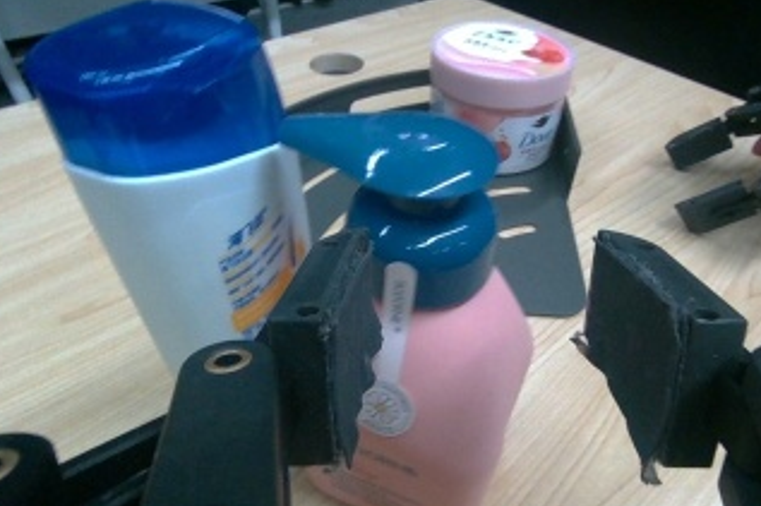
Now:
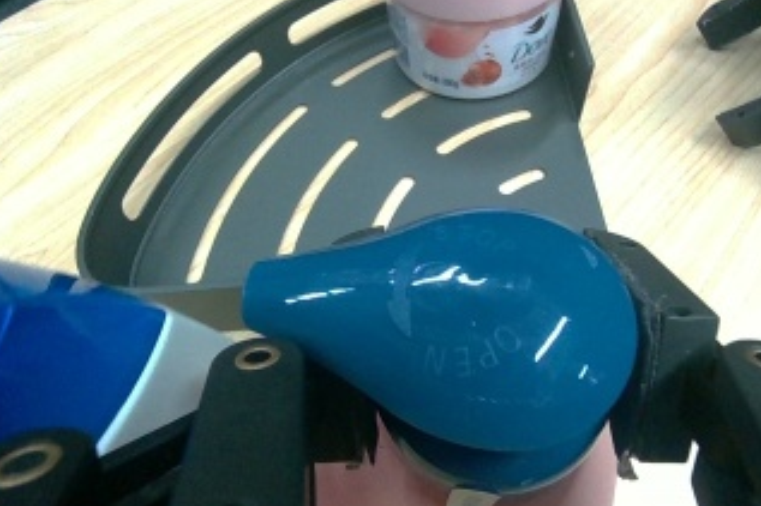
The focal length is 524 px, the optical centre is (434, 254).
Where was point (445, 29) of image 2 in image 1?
[472, 113]
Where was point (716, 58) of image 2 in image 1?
[680, 176]
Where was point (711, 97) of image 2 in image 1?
[675, 199]
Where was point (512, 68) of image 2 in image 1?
[519, 152]
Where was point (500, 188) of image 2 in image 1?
[499, 233]
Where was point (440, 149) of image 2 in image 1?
hidden
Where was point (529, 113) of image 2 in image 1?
[529, 189]
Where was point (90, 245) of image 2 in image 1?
hidden
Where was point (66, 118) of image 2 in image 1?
hidden
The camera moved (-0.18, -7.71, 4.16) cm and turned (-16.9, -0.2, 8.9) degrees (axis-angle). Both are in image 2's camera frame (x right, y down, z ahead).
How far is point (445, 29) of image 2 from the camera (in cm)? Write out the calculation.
Match in image 1: (472, 113)
Lens distortion: small
Without the rotation = (472, 113) rotated by (16.9, 0.2, -8.9) degrees = (441, -78)
Disparity in y = -78 − 29 = -107 px
Pixels from centre = -78 − 254 = -332 px
Depth = (focal length × move down − pixels from centre × move ahead) ÷ disparity = (524 × (-7.71) − (-332) × 4.16) ÷ (-107) = (-4040.04 − (-1381.12)) ÷ (-107) = -2658.92 ÷ (-107) = 24.8 cm
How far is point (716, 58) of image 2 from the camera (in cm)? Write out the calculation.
Match in image 1: (680, 176)
Lens distortion: small
Without the rotation = (680, 176) rotated by (16.9, 0.2, -8.9) degrees = (679, -38)
Disparity in y = -38 − 58 = -96 px
Pixels from centre = -38 − 254 = -292 px
Depth = (focal length × move down − pixels from centre × move ahead) ÷ disparity = (524 × (-7.71) − (-292) × 4.16) ÷ (-96) = (-4040.04 − (-1214.72)) ÷ (-96) = -2825.32 ÷ (-96) = 29.4 cm
